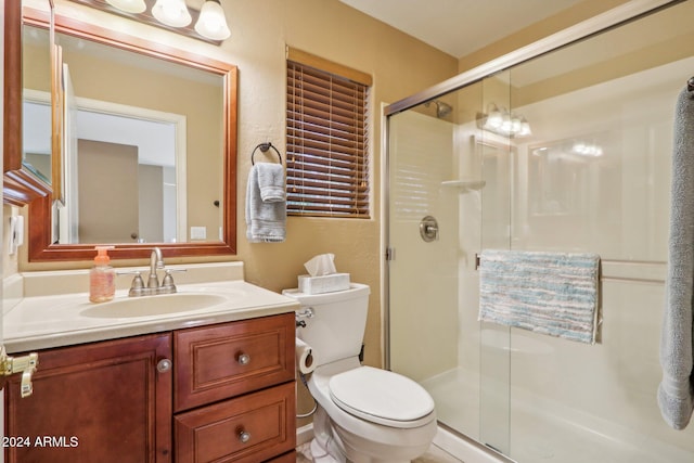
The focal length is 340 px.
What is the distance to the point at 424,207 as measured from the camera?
205 cm

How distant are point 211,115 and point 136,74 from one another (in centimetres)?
30

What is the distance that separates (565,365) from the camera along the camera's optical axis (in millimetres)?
1825

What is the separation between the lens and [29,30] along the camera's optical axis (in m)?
0.93

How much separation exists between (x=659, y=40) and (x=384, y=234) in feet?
4.74

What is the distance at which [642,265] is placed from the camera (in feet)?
4.61

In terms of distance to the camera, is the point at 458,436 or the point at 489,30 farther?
the point at 489,30

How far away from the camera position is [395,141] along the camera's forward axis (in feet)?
6.74

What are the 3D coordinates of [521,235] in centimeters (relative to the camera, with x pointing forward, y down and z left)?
(174, 2, -89)

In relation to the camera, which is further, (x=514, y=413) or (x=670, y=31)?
(x=514, y=413)

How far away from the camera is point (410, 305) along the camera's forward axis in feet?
6.82

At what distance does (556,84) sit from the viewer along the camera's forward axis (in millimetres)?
1711

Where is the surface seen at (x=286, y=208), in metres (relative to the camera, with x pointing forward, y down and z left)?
(1.67, -0.11, 0.29)

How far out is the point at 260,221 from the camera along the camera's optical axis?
150 centimetres

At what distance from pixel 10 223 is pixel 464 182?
1.92 metres

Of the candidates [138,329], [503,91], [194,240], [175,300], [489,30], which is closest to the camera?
[138,329]

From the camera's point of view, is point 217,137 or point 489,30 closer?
point 217,137

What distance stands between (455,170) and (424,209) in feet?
0.94

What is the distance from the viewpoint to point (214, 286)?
1.37 m

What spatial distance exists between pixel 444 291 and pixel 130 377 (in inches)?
65.4

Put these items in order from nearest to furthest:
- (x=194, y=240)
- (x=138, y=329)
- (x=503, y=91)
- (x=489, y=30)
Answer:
(x=138, y=329) → (x=194, y=240) → (x=503, y=91) → (x=489, y=30)

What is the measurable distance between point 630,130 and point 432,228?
3.35 feet

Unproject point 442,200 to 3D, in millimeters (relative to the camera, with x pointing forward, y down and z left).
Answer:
(2023, -186, -568)
